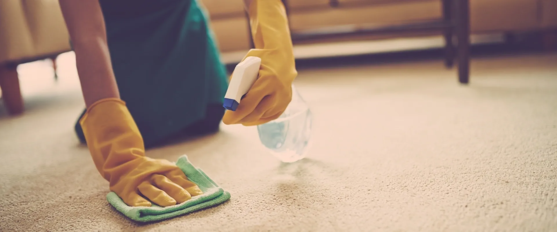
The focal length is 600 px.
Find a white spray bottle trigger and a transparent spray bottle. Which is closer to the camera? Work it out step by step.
White spray bottle trigger: at (242, 81), depth ≈ 94.0 cm
Transparent spray bottle: at (280, 129), depth ≈ 115.2 cm
Depths: 94.0 < 115.2
Closer to the camera: white spray bottle trigger
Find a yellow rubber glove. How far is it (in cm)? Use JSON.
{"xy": [131, 158], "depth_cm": 104.6}
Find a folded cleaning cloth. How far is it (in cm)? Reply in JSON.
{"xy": [181, 208], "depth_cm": 97.2}
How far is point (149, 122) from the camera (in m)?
1.419
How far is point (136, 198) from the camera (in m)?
0.993
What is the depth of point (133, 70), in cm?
143.6
